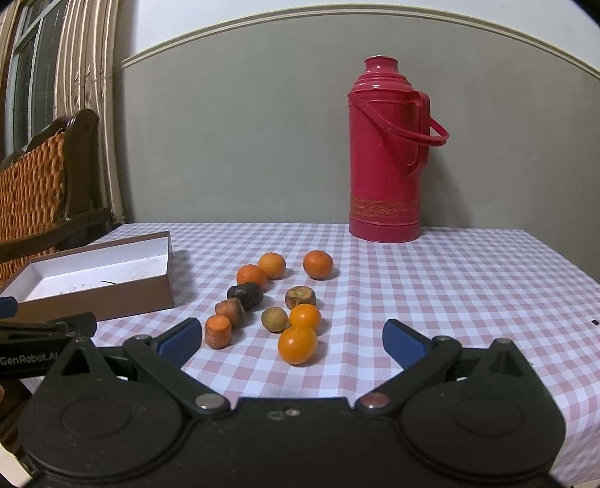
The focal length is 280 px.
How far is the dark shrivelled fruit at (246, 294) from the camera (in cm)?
30.8
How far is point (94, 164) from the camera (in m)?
0.693
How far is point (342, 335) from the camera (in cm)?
26.7
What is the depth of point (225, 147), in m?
0.672
